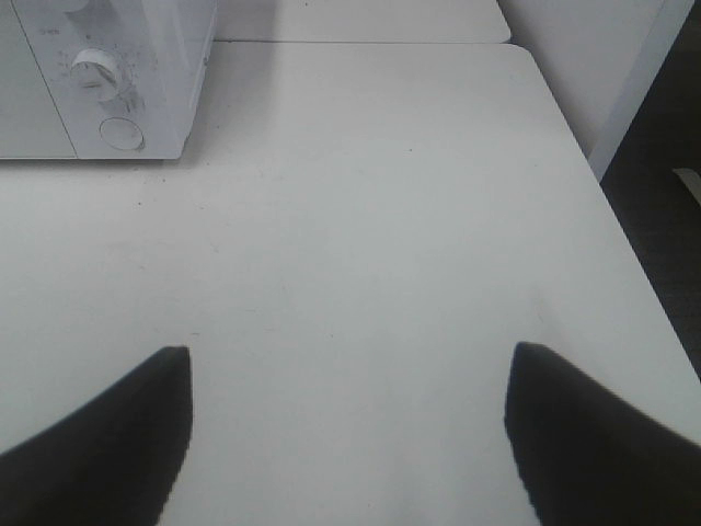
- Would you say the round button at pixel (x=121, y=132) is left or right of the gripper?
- It's left for the round button at pixel (x=121, y=132).
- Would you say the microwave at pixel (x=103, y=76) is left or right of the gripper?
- It's left for the microwave.
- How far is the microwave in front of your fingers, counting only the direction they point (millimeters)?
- The microwave: 345 millimetres.
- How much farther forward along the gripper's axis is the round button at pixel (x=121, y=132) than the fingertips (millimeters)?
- It's 390 millimetres.
